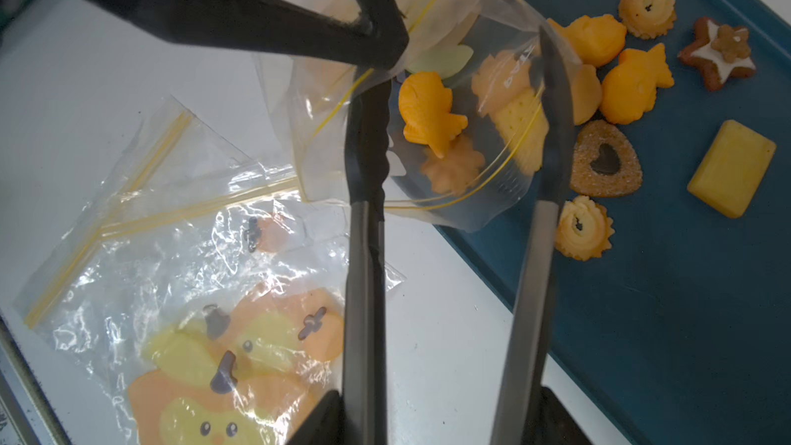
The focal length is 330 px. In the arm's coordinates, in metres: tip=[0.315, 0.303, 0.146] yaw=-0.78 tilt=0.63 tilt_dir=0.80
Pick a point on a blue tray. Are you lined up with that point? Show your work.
Blue tray: at (723, 339)
Going straight down, the gripper lands at: (435, 334)
Gap right in the picture ≈ 0.188 m
Gap up in the picture ≈ -0.001 m
Picture right, in the arm's axes = (cos(yaw), sin(yaw)) = (cos(-0.78), sin(-0.78)) = (0.711, -0.703)
Picture up, in the arm's axes = (-sin(yaw), cos(yaw)) = (0.703, 0.711)
Move = gap right × picture right + gap up × picture up = 0.188 × (0.711, -0.703) + (-0.001) × (0.703, 0.711) = (0.133, -0.133) m
New position = tip + move = (0.315, 0.303) + (0.133, -0.133) = (0.448, 0.170) m
Length of the move = √(0.133² + (-0.133)²) = 0.188 m
Lined up (within 0.02 m)? 0.188 ≥ 0.02, so no
